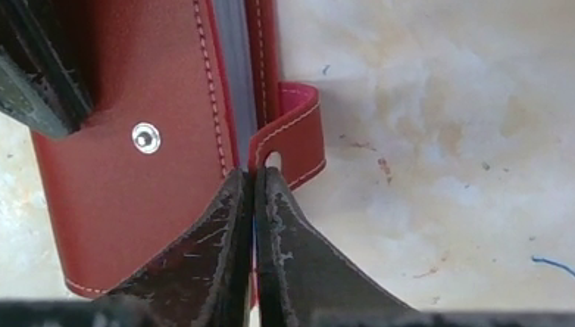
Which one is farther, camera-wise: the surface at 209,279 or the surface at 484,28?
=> The surface at 484,28, by depth.
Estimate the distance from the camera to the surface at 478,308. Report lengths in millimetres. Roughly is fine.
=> Its depth is about 206 mm.
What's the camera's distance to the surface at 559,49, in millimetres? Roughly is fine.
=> 169 mm, roughly.
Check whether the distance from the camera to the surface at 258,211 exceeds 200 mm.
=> no
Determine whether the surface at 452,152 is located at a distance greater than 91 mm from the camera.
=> yes
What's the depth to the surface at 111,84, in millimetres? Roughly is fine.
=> Around 171 mm.
